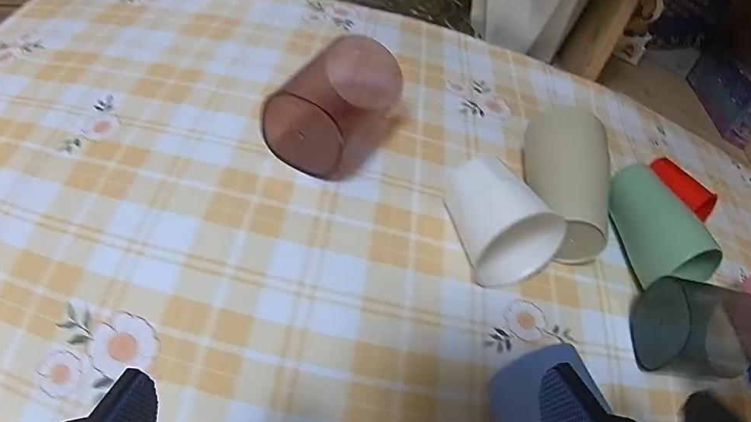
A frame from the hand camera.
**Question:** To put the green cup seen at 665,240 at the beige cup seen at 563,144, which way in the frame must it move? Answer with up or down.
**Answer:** up

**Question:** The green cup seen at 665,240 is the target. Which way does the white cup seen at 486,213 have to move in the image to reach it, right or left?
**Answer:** right

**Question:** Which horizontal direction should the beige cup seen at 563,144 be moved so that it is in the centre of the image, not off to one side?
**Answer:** left

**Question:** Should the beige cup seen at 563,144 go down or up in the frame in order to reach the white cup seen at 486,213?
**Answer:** down

